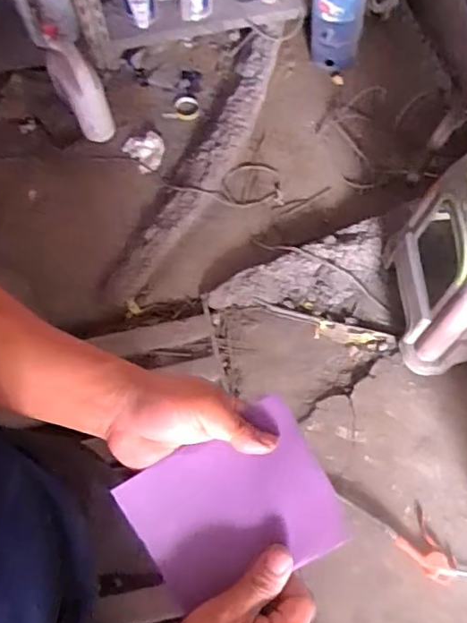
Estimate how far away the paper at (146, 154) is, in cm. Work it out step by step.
Endpoints: (129, 137), (158, 169)
Actual size ≈ 13.3 cm
Size in pixels = √((158 − 129)² + (169 − 137)²) = 43 px
Focal length ≈ 560 px
Depth = focal length × actual size / size in pixels = 560 × 13.3 / 43 = 173.2 cm
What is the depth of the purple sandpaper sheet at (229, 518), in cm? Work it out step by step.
Endpoints: (150, 558), (318, 463)
Actual size ≈ 13.7 cm
Size in pixels = √((318 − 150)² + (558 − 463)²) = 193 px
Depth = focal length × actual size / size in pixels = 560 × 13.7 / 193 = 39.8 cm
